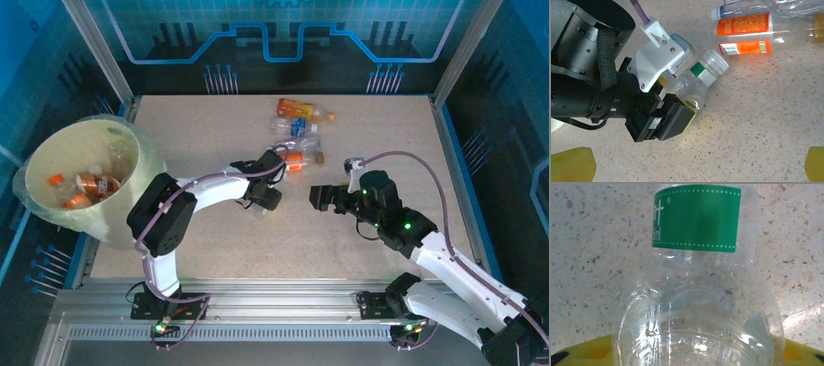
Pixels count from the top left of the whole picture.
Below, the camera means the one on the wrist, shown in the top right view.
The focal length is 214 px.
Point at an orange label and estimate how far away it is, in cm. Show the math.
Location: (752, 24)
Opposite edges: (717, 29), (769, 22)
Size in the image = sqrt((769 - 717)**2 + (29 - 22)**2) = 52 px
Real size ~ 7.4 cm
Distance from the camera = focal length * real size / size in the image = 214 * 7.4 / 52 = 30.5 cm
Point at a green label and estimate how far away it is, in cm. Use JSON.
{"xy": [697, 69], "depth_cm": 32.0}
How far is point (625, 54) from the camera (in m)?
0.518
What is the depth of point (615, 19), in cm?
17.9
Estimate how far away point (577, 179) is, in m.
0.082
